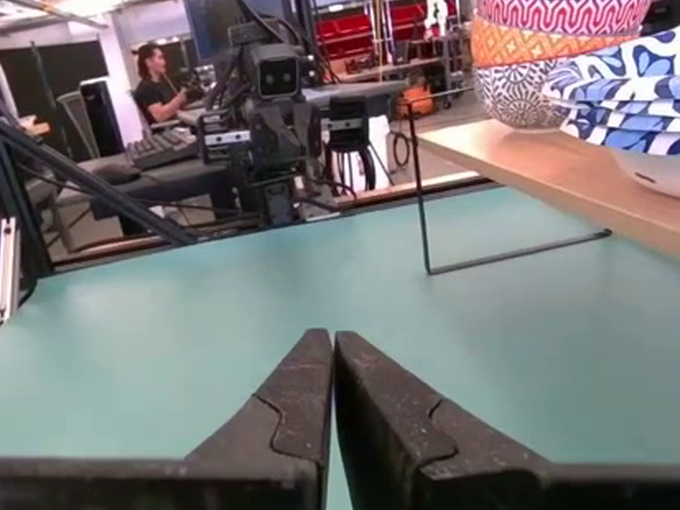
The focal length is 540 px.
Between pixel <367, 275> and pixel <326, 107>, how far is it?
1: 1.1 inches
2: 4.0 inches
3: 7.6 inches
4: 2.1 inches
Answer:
3
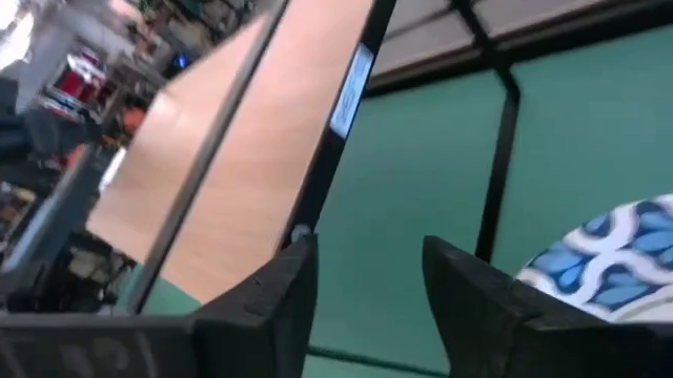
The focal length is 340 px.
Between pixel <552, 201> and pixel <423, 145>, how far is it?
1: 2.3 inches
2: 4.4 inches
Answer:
2
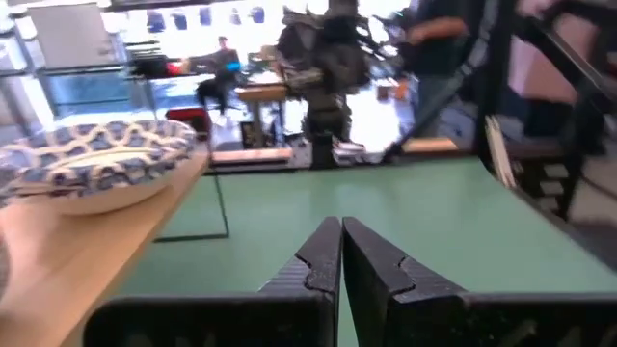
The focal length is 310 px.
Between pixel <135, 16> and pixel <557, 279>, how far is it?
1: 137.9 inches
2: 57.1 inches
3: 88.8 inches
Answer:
1
